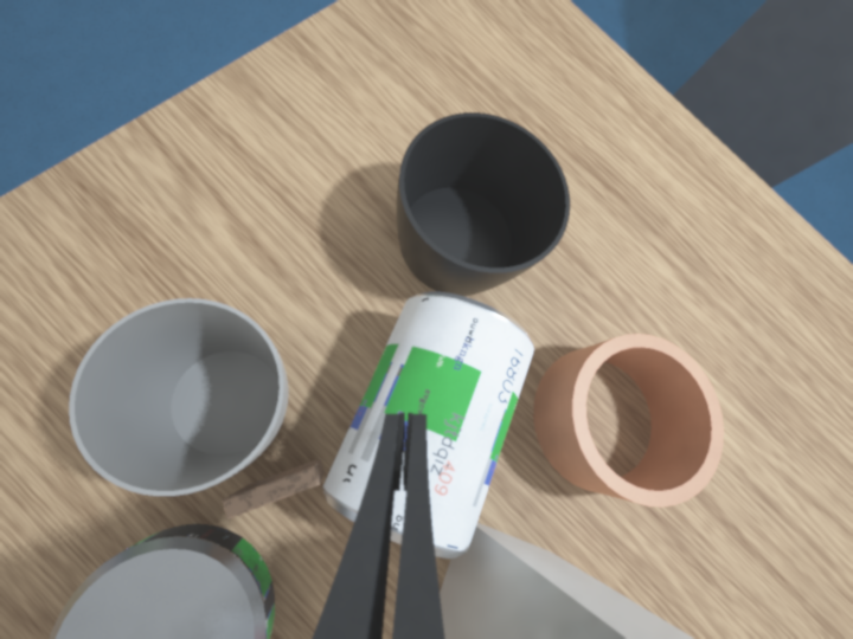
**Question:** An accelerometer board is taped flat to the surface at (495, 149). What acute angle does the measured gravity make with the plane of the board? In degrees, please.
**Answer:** 5

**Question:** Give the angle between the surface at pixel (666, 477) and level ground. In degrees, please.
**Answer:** 90

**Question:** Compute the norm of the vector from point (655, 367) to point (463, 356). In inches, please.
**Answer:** 5.6

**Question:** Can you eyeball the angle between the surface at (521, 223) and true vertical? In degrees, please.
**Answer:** 9

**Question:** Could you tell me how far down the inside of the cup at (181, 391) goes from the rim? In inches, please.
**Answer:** 2.7

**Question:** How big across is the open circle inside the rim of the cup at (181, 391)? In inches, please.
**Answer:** 2.9

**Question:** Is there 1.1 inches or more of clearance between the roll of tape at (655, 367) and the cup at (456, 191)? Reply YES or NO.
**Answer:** YES

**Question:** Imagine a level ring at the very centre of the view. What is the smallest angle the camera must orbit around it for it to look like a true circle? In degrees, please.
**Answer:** 18

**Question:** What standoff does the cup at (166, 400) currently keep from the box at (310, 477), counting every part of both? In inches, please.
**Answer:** 0.3

